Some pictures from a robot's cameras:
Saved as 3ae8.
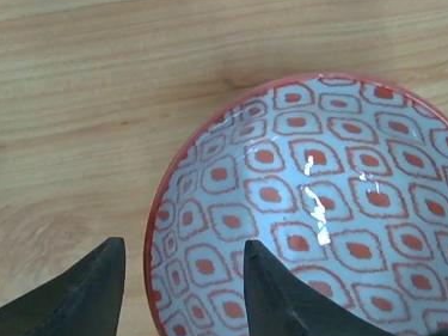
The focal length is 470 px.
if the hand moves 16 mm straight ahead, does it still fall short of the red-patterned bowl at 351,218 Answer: Yes
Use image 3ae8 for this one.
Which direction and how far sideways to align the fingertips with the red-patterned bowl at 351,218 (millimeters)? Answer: Right 65 mm
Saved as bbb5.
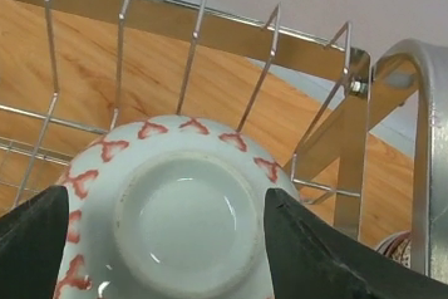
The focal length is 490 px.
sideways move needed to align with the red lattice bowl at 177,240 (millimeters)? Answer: Right 4 mm
